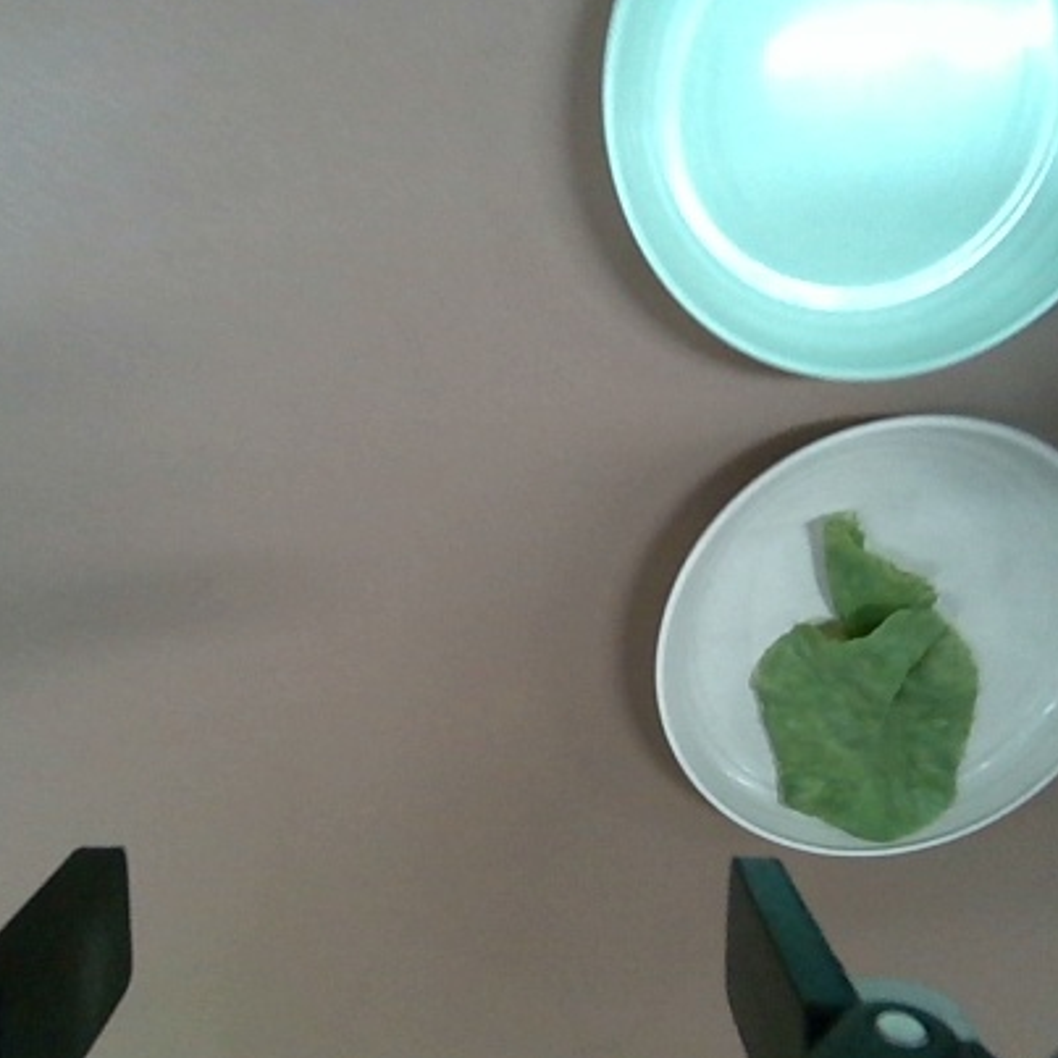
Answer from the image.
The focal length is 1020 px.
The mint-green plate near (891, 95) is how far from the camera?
Seen from the camera, the mint-green plate near (891, 95) lies at a depth of 36.3 centimeters.
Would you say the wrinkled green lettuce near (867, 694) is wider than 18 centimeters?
no
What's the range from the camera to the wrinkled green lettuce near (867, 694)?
From where the picture was taken, the wrinkled green lettuce near (867, 694) is about 42.6 centimeters away.
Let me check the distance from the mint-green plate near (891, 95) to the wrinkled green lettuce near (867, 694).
Between the mint-green plate near (891, 95) and the wrinkled green lettuce near (867, 694), the distance is 23.5 centimeters.
